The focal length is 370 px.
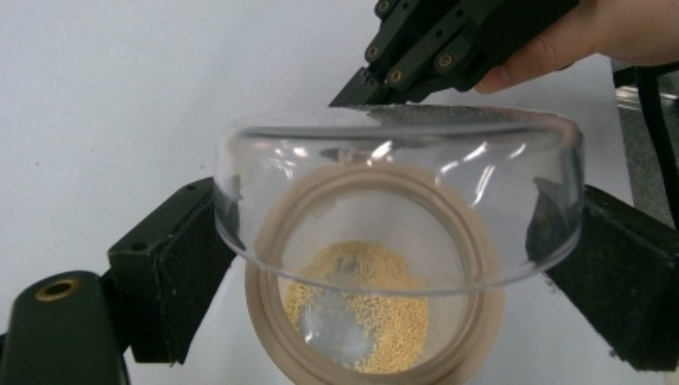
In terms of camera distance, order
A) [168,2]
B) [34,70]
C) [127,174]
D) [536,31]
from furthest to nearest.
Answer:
[168,2], [34,70], [127,174], [536,31]

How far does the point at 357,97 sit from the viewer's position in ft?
0.551

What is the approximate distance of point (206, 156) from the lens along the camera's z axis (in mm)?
239

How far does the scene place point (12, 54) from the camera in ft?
0.889

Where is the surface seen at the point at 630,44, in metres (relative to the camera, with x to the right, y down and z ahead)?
(0.124, -0.063, 0.152)

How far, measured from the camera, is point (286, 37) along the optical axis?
0.947 ft

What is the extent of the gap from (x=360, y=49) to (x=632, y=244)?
9.93 inches

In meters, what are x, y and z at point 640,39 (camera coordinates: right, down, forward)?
(0.127, -0.064, 0.150)

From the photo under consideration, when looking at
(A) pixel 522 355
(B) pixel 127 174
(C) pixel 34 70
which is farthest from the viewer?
(C) pixel 34 70

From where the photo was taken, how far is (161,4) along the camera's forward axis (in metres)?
0.301

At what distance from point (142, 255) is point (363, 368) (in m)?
0.153

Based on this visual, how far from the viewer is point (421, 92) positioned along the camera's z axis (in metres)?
0.159

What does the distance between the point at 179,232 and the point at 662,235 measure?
9.2 centimetres

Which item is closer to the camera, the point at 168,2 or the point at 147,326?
the point at 147,326

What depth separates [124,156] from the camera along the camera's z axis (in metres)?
0.237

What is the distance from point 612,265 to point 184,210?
0.089m

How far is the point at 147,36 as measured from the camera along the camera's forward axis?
284mm

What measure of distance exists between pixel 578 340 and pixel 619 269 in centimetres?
16.1

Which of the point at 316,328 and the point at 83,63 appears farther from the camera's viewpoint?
the point at 83,63

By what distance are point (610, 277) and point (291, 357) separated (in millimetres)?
80

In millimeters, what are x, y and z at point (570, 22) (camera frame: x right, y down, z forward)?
(91, -67, 142)

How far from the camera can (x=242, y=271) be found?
0.682 feet

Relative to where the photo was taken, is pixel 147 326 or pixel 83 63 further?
pixel 83 63
